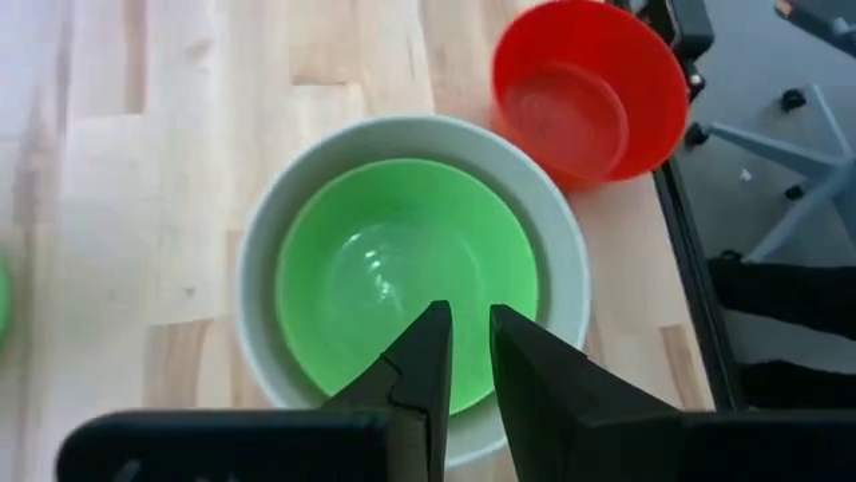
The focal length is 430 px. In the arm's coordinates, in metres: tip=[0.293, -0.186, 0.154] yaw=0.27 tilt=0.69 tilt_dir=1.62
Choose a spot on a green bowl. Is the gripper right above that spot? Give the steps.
Green bowl: pixel (388, 268)
Spot straight below the gripper: (406, 360)
Offset right in the image ≈ -0.013 m
Offset up in the image ≈ 0.047 m
Image right, in the arm's axes = (cos(yaw), sin(yaw)) = (cos(0.27), sin(0.27)) = (0.964, 0.267)
Image up, in the arm's axes = (-sin(yaw), cos(yaw)) = (-0.267, 0.964)
Move = offset right · image right + offset up · image up = -0.013 · (0.964, 0.267) + 0.047 · (-0.267, 0.964) = (-0.025, 0.042) m
Target = tip + move = (0.293, -0.186) + (-0.025, 0.042) = (0.268, -0.144) m
Distance to move = √((-0.025)² + 0.042²) = 0.049 m
Lined up (within 0.02 m)? 0.049 ≥ 0.02, so no
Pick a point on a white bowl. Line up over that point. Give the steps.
White bowl: pixel (569, 268)
Spot straight below the gripper: (406, 360)
Offset right in the image ≈ 0.063 m
Offset up in the image ≈ 0.034 m
Image right, in the arm's axes = (cos(yaw), sin(yaw)) = (cos(0.27), sin(0.27)) = (0.964, 0.267)
Image up, in the arm's axes = (-sin(yaw), cos(yaw)) = (-0.267, 0.964)
Move = offset right · image right + offset up · image up = 0.063 · (0.964, 0.267) + 0.034 · (-0.267, 0.964) = (0.052, 0.050) m
Target = tip + move = (0.293, -0.186) + (0.052, 0.050) = (0.345, -0.136) m
Distance to move = √(0.052² + 0.050²) = 0.072 m
Lined up already (within 0.02 m)? 0.072 ≥ 0.02, so no
